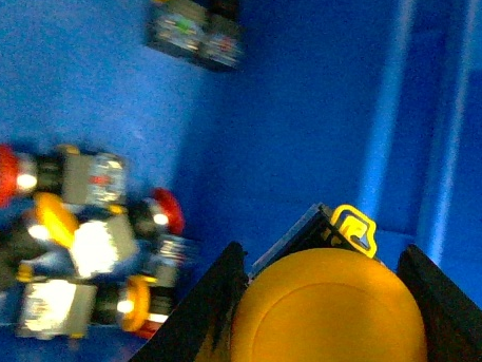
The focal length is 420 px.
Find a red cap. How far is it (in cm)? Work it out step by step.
Position in the image: (2, 171)
Endpoints: (1, 144), (1, 206)
Span in the image = 206 − 144 = 62 px
True span ≈ 3.7 cm
Depth = focal length × true span ÷ span in the image = 420 × 3.7 ÷ 62 = 25.1 cm
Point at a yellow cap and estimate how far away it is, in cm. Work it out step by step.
Position in the image: (54, 217)
Endpoints: (36, 195), (73, 241)
Span in the image = √((73 − 36)² + (241 − 195)²) = 59 px
True span ≈ 3.5 cm
Depth = focal length × true span ÷ span in the image = 420 × 3.5 ÷ 59 = 24.9 cm
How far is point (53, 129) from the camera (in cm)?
26.9
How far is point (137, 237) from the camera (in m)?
0.30
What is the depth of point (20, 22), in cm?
26.3
